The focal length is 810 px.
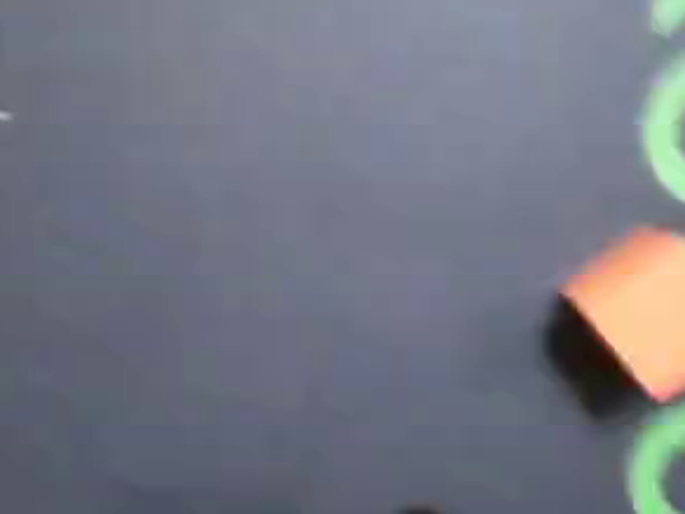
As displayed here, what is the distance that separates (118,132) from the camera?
0.664 feet

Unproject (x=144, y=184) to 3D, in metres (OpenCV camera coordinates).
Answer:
(-0.051, -0.019, 0.204)

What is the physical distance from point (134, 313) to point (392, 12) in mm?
100

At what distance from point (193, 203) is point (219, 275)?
0.020 metres

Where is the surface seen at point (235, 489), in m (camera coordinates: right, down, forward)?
(-0.028, 0.061, 0.216)

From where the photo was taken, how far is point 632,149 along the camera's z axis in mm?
202

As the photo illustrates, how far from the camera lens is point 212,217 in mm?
206

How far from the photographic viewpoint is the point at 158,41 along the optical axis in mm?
199

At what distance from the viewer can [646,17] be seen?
196mm

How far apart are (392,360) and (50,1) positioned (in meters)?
0.125

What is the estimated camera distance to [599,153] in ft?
0.665

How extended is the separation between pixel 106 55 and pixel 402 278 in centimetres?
9.4

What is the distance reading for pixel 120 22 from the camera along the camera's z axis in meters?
0.198

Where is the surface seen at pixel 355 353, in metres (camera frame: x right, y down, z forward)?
(0.003, 0.025, 0.211)

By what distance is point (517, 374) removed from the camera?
0.689 ft

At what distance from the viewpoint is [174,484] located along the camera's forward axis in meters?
0.216

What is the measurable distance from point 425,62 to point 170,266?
0.271 ft

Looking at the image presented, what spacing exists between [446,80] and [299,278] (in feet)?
0.202
